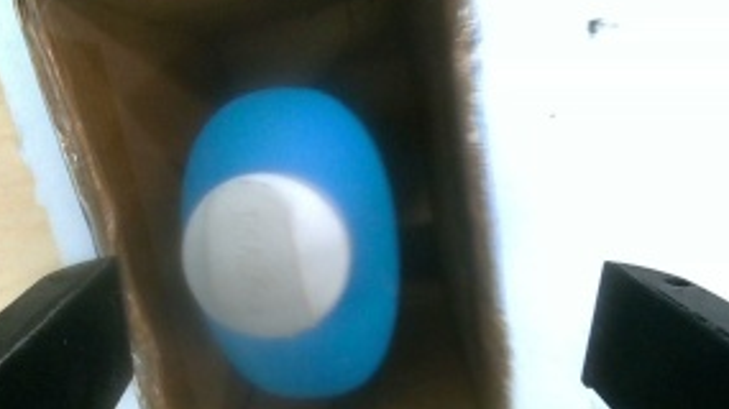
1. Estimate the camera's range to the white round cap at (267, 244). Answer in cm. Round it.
10 centimeters
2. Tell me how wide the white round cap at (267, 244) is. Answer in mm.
31 millimeters
